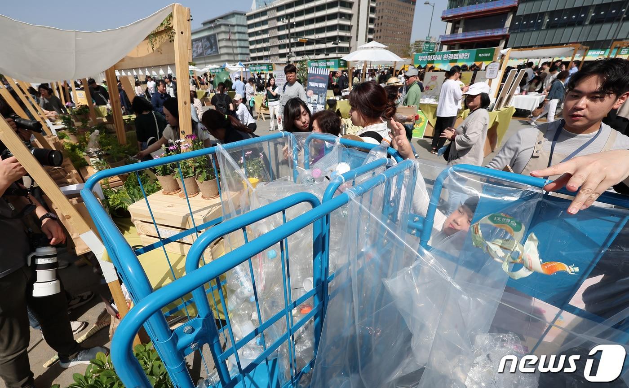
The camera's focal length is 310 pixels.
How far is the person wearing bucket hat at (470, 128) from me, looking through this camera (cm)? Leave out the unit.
321.2
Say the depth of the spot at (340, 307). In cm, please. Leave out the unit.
133.2
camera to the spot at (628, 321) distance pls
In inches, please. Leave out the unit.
51.7
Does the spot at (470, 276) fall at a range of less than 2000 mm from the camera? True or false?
True
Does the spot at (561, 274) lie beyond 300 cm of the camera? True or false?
False
